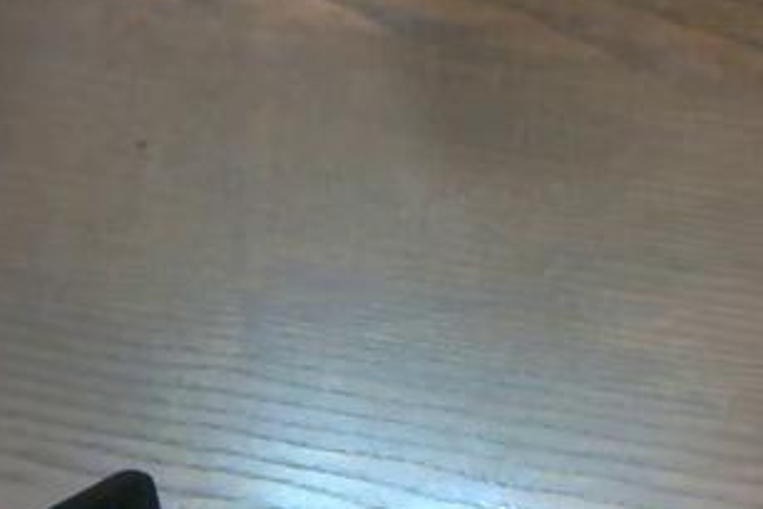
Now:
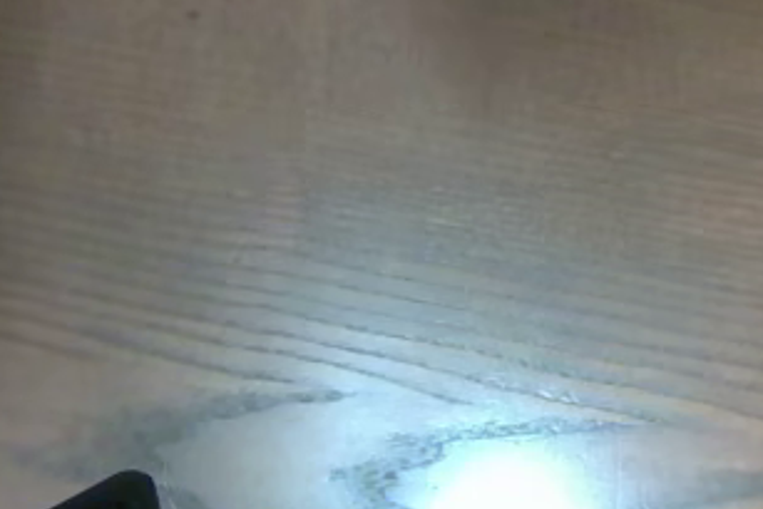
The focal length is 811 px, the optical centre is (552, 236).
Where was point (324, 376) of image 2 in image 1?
[264, 492]
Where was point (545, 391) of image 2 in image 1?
[484, 501]
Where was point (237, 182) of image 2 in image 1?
[181, 303]
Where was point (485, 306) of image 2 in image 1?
[424, 419]
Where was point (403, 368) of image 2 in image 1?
[343, 483]
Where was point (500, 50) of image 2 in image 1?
[437, 175]
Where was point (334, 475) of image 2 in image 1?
out of view
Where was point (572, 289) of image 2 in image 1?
[508, 400]
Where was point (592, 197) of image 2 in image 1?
[526, 311]
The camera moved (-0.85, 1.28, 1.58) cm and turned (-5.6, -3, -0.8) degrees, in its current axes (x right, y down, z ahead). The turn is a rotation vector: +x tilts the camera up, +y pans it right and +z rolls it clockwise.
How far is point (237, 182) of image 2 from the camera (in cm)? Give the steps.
Match in image 1: (181, 303)
Lens distortion: small
Without the rotation = (181, 303) rotated by (5.6, 3, 0.8) degrees = (232, 218)
Disparity in y = 218 - 182 = 36 px
Pixels from centre = 218 - 236 = -18 px
Depth = (focal length × move down - pixels from centre × move ahead) / disparity = (811 × 1.28 - (-18) × 1.58) / 36 = (1038.08 - (-28.44)) / 36 = 1066.52 / 36 = 29.6 cm
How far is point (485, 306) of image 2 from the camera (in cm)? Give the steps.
Match in image 1: (424, 419)
Lens distortion: small
Without the rotation = (424, 419) rotated by (5.6, 3, 0.8) degrees = (467, 335)
Disparity in y = 335 - 306 = 29 px
Pixels from centre = 335 - 236 = 99 px
Depth = (focal length × move down - pixels from centre × move ahead) / disparity = (811 × 1.28 - 99 × 1.58) / 29 = (1038.08 - 156.42) / 29 = 881.66 / 29 = 30.4 cm
